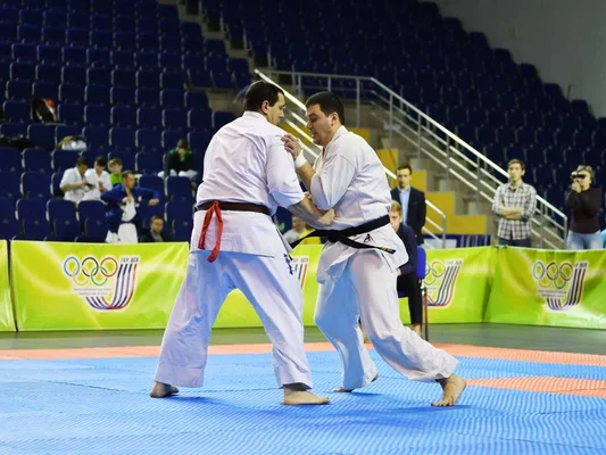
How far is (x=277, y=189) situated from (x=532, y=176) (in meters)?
13.8

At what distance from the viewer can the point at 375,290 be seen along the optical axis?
583cm

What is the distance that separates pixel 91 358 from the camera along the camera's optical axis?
8.59 metres

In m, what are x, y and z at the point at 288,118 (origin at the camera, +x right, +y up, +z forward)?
(-0.26, 1.92, 18.99)

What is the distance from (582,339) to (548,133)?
10365 mm

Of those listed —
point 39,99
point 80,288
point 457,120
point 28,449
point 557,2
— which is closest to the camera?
point 28,449

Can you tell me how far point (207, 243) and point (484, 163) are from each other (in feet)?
46.4

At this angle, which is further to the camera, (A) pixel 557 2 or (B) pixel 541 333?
(A) pixel 557 2

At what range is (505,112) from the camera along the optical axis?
21118 mm

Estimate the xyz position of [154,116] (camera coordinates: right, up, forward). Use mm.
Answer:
(-2452, 1825, 17686)

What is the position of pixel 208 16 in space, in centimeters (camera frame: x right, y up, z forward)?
(-193, 432, 2200)

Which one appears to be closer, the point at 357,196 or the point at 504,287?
the point at 357,196

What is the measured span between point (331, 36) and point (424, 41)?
7.79 feet

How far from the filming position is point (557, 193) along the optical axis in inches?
728

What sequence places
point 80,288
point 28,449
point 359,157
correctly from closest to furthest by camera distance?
point 28,449 < point 359,157 < point 80,288

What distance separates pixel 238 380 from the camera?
6979 mm

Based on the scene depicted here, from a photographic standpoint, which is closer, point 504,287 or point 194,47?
point 504,287

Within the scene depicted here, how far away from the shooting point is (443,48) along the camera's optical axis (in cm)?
2361

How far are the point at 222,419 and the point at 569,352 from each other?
5.24 meters

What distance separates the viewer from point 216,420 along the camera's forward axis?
5088mm

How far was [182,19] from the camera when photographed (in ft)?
72.7

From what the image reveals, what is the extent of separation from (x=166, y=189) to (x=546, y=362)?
8.27m

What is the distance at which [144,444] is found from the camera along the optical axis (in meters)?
4.36
